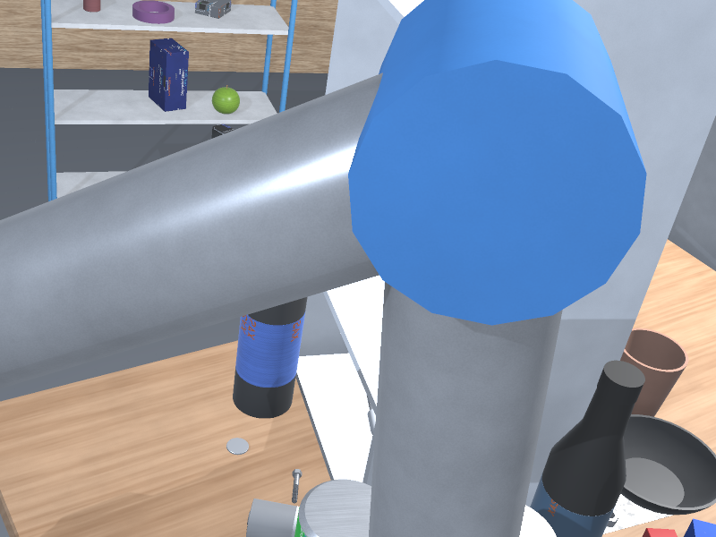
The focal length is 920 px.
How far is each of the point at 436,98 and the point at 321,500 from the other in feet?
1.475

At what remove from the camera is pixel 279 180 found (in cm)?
34.9

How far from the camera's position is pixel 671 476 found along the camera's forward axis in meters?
0.914

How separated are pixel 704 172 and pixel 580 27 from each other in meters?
1.003

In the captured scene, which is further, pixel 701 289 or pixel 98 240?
pixel 701 289

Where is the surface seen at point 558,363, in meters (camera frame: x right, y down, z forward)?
(0.159, 0.076, 0.729)

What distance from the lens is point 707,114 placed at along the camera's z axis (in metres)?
0.628

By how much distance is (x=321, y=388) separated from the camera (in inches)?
36.99

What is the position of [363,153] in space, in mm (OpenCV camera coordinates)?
(2, -38, 307)

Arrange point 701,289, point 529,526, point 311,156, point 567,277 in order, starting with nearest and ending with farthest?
point 567,277
point 311,156
point 529,526
point 701,289

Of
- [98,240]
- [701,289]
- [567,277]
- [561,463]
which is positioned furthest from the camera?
[701,289]

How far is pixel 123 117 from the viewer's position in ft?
7.728

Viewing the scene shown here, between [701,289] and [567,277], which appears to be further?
[701,289]

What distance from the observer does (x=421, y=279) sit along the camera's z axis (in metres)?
0.331

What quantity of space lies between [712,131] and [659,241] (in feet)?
2.102

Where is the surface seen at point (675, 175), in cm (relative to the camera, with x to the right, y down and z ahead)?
(22.5, -6.6, 65.1)

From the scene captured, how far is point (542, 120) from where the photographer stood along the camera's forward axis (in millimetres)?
293

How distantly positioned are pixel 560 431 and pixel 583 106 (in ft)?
1.751

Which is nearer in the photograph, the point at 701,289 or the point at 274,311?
the point at 274,311

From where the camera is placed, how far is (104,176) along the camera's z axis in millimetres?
2589

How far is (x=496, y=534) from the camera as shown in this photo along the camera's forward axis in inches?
16.83

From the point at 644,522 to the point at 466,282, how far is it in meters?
0.626

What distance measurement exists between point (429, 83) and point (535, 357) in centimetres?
13.6
